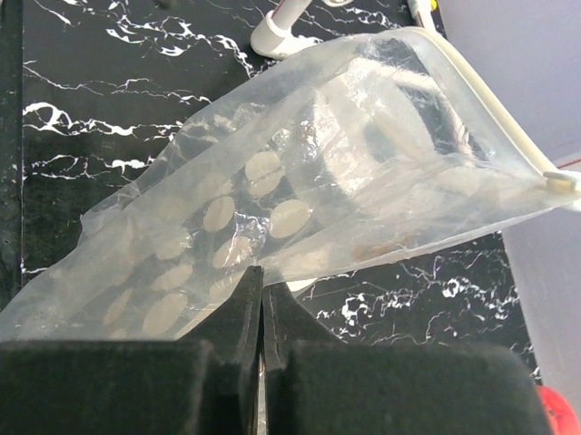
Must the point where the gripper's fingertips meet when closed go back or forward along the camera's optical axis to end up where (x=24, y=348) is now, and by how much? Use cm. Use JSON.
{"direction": "back", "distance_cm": 11.6}

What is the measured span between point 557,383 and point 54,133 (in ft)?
2.52

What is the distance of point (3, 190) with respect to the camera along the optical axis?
288mm

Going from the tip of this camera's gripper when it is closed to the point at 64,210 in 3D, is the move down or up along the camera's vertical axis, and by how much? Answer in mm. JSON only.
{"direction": "up", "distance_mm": 26}

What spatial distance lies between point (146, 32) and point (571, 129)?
621mm

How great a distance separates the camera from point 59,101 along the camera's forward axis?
12.94 inches

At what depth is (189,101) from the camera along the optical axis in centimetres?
40.5

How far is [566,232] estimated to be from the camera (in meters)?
0.62

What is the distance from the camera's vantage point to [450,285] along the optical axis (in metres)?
0.57

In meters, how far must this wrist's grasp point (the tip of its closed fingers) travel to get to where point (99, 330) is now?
0.10

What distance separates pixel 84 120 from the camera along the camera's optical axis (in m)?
0.34

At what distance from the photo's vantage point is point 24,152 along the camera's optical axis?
302 millimetres

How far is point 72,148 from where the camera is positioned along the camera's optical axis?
0.33 metres

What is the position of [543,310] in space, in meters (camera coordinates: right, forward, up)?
(0.404, 0.649, -0.149)

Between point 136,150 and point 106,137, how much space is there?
0.03 m

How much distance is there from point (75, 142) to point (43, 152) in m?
0.03

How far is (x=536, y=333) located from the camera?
656 millimetres

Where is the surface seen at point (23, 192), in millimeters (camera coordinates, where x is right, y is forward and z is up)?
(-210, 295, 20)

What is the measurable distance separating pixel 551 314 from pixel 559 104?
0.33 m

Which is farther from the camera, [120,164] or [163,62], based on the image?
[163,62]

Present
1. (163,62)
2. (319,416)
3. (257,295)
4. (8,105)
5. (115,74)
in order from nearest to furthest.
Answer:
(319,416) < (257,295) < (8,105) < (115,74) < (163,62)

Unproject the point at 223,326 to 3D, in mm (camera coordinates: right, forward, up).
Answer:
(-15, 86, -24)

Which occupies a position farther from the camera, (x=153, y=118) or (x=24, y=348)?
(x=153, y=118)

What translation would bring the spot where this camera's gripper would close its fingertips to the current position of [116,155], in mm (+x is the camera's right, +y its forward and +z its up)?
(-146, 197, 77)

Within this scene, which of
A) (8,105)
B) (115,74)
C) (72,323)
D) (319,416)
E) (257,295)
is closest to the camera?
(319,416)

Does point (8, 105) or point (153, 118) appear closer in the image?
point (8, 105)

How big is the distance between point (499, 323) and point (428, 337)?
176mm
